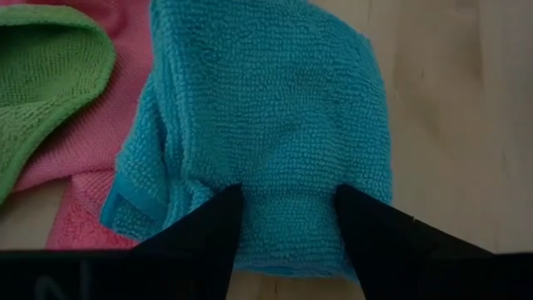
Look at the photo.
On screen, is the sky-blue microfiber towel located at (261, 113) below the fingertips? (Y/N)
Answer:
N.
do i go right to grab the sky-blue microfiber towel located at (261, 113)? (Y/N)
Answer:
N
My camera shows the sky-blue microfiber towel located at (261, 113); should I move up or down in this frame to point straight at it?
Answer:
Needs to go up.
